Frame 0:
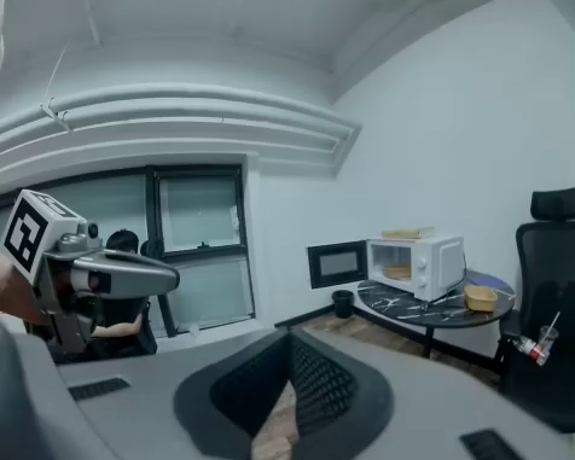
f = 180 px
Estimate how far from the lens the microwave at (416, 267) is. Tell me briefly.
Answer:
The depth is 640 millimeters.
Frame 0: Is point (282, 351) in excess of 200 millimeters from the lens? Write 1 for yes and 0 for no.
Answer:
0
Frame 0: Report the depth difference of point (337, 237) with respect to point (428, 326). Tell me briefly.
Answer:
Point (337, 237) sits 1558 millimeters further back.
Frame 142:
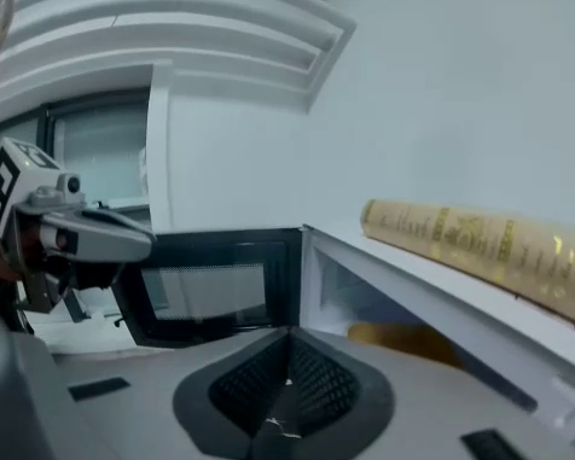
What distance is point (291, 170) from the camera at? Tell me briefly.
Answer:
Depth: 1236 millimeters.
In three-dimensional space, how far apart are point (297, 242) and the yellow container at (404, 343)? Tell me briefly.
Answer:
Somewhere around 232 millimeters.
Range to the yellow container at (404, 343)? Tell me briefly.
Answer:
About 222 millimeters.
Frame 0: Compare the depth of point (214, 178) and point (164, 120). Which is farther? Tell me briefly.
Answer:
It's point (214, 178).
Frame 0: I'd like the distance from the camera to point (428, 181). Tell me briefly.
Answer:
Roughly 1123 millimeters from the viewpoint.
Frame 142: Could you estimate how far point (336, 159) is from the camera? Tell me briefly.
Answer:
1033 millimeters from the camera.
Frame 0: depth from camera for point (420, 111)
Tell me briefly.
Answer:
1066 millimeters or so.
